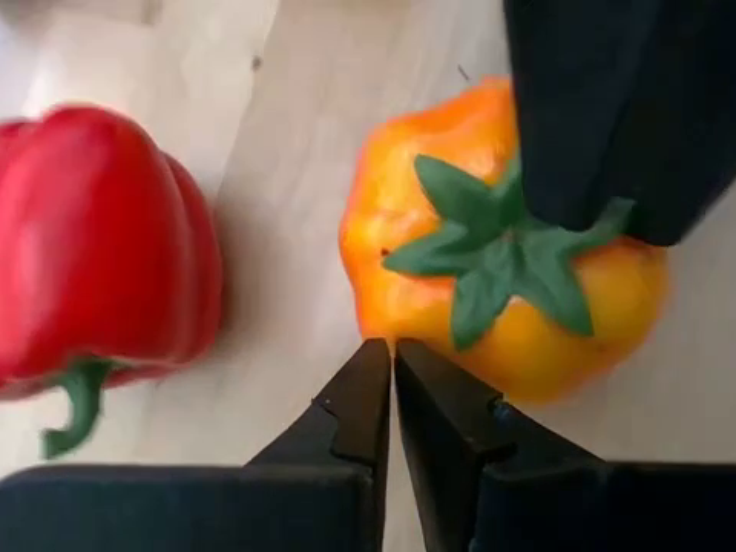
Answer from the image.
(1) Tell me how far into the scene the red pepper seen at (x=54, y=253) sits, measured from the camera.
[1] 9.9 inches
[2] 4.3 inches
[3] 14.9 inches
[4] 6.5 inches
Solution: [2] 4.3 inches
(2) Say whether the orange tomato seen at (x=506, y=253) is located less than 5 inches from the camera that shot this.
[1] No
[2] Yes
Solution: [2] Yes
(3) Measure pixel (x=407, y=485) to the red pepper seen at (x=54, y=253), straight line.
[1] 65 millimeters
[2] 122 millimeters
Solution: [2] 122 millimeters
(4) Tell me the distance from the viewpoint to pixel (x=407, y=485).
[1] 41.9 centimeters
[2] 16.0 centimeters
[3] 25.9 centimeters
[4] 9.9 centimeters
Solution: [2] 16.0 centimeters
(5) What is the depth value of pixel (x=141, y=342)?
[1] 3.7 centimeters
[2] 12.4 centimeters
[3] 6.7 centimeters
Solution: [2] 12.4 centimeters
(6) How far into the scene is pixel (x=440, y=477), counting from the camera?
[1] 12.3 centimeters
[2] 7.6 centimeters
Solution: [2] 7.6 centimeters
